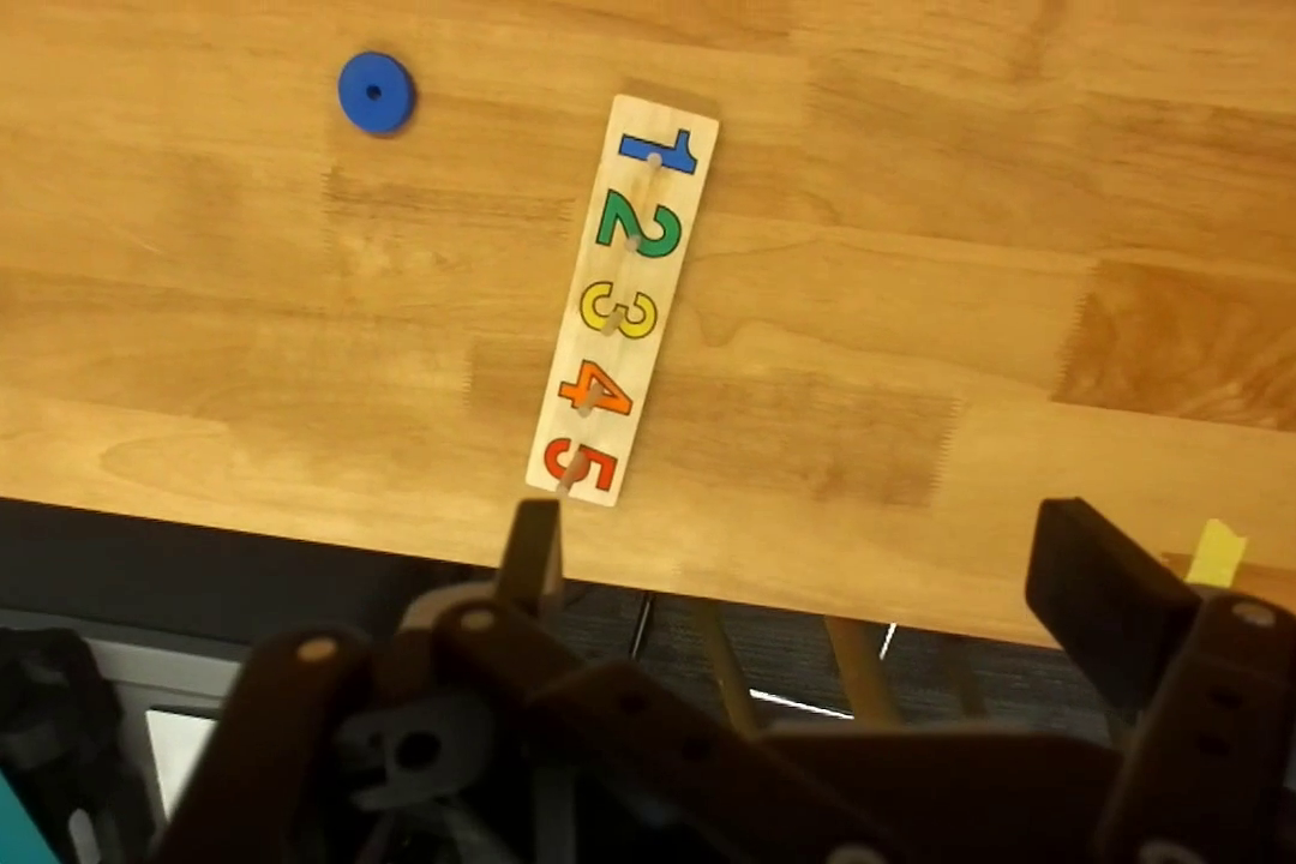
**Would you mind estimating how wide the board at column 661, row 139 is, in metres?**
About 0.056 m.

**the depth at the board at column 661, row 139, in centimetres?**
The camera is 44.3 cm from the board at column 661, row 139.

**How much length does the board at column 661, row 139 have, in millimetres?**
220 mm, roughly.

